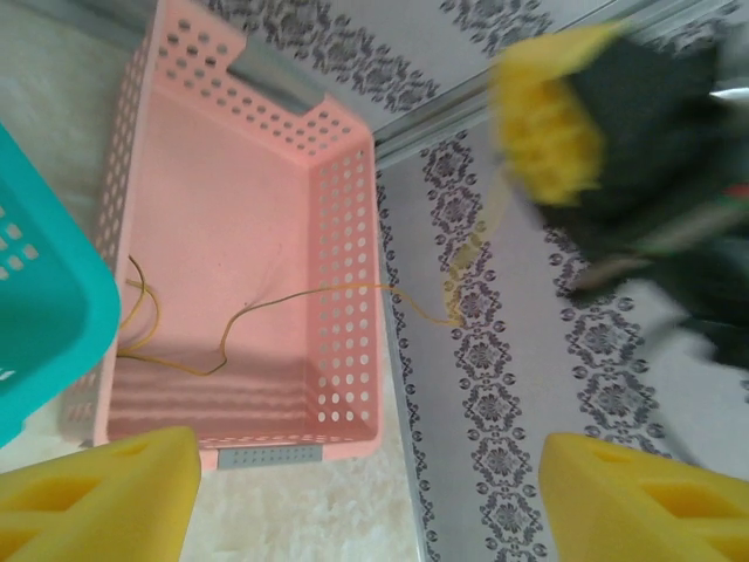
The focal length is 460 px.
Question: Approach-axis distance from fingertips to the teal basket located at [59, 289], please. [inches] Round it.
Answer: About 4in

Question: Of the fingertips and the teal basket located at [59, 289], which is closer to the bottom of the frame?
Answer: The fingertips

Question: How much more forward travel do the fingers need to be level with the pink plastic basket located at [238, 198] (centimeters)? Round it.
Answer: About 32cm

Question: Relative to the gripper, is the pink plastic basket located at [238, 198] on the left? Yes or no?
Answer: Yes

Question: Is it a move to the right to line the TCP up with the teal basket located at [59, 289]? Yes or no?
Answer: No

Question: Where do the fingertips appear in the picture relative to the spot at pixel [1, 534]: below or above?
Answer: Above

